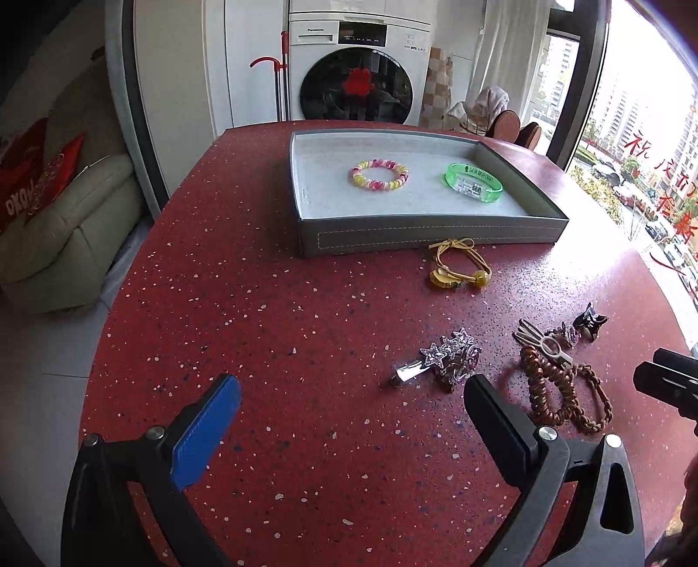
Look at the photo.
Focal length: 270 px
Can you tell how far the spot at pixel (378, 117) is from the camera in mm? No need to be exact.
1019
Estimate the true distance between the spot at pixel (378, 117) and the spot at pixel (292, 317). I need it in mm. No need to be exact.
1201
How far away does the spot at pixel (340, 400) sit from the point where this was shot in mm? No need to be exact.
141
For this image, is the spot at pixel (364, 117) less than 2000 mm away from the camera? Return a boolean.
True
